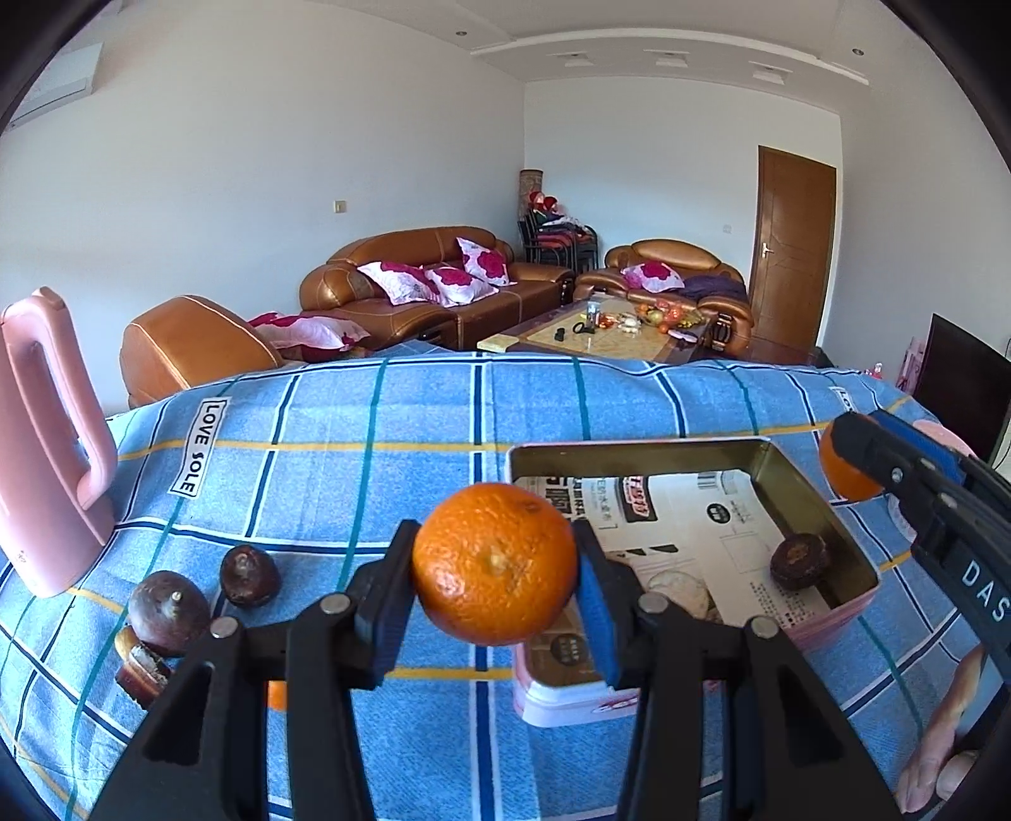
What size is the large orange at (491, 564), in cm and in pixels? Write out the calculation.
True size ≈ 4.2 cm
Opposite edges: (412, 564), (577, 564)
Apparent size = 577 - 412 = 165 px
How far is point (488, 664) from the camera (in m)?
0.16
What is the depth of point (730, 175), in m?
2.71
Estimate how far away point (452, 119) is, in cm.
263.7
